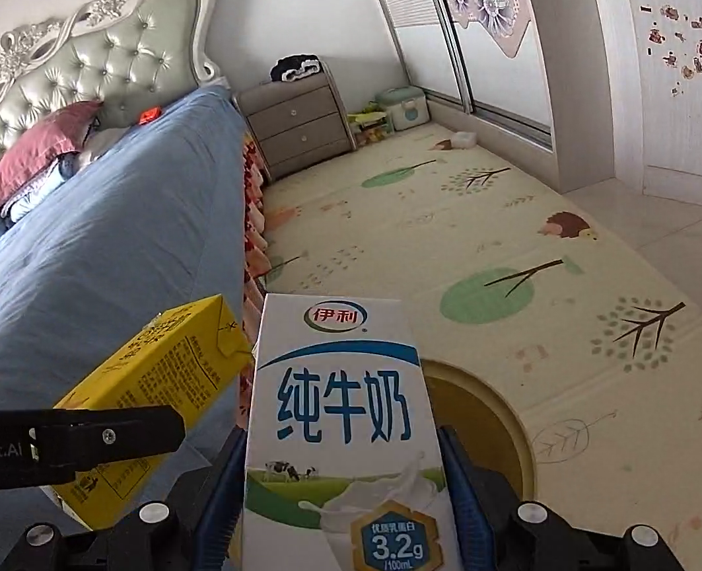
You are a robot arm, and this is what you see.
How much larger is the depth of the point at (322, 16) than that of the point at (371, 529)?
164.9 cm
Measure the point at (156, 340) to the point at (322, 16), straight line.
209.9 cm
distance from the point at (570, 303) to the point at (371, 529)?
78.6 cm
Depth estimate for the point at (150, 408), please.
12.7 cm
